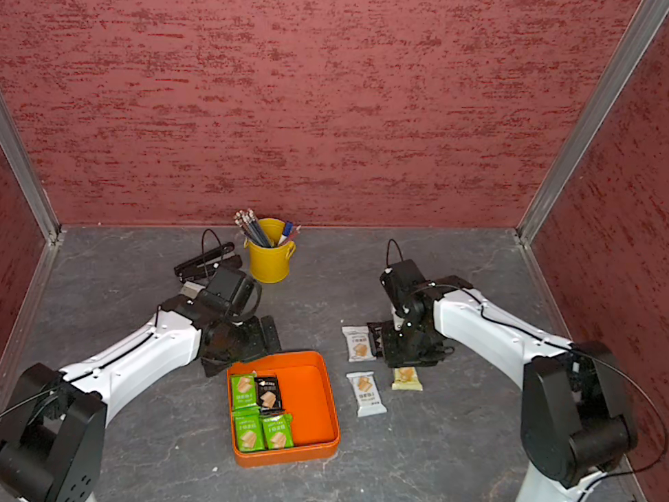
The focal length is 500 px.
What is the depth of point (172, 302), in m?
0.661
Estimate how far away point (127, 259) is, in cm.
118.2
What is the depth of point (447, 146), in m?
1.089
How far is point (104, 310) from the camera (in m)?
1.072
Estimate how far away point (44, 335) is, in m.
1.046
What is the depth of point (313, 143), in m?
1.077
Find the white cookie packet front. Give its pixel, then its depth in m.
(364, 390), 0.948 m
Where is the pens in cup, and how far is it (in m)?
(248, 223), 1.019 m
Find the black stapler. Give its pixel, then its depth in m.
(219, 260), 1.140 m
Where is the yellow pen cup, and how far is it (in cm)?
(269, 262), 109.3 cm
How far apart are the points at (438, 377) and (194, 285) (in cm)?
54.3
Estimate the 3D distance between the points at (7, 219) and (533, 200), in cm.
121.3
